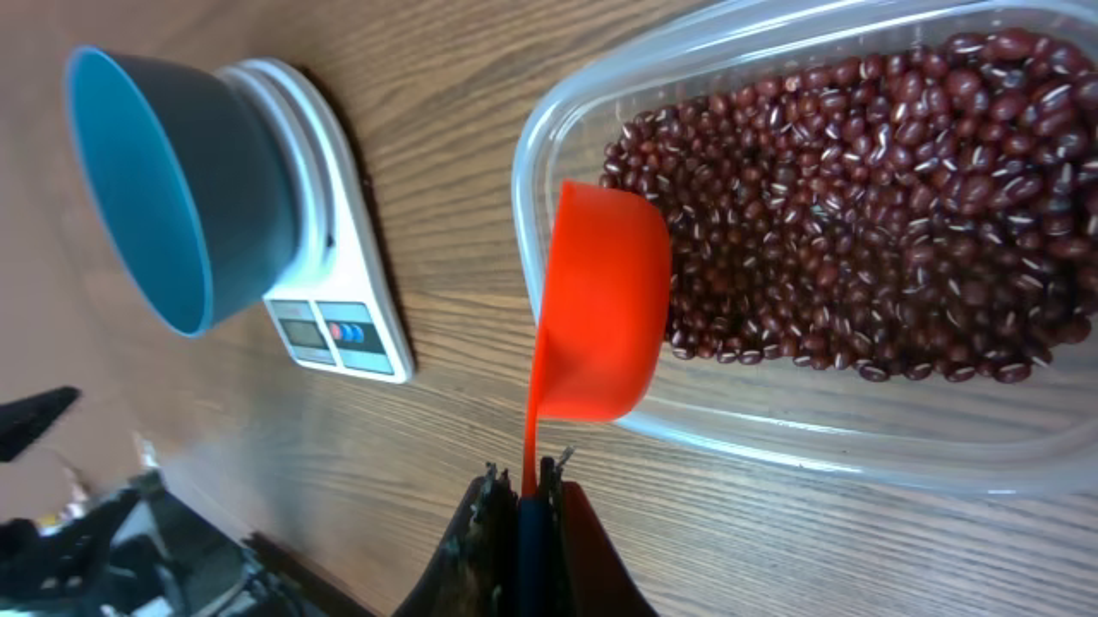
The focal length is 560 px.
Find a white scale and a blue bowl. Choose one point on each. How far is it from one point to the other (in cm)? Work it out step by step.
White scale: at (330, 302), depth ≈ 38.2 cm
Blue bowl: at (177, 151), depth ≈ 26.4 cm
Offset across the image ≈ 7.7 cm
Depth offset = 38.2 − 26.4 = 11.8 cm
Distance = √(offset across the image² + depth offset²) = √(7.7² + 11.8²) = 14.1 cm
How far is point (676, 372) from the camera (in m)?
0.249
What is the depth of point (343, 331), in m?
0.388
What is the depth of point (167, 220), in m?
0.393
